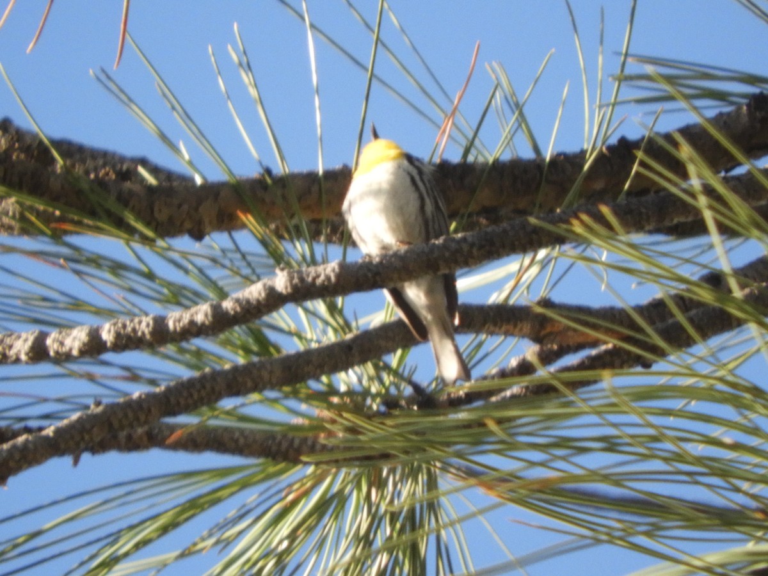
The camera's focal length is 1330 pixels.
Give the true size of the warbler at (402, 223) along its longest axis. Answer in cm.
12.0 centimeters, roughly.
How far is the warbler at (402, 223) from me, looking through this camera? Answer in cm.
About 62.4 centimeters from the camera.
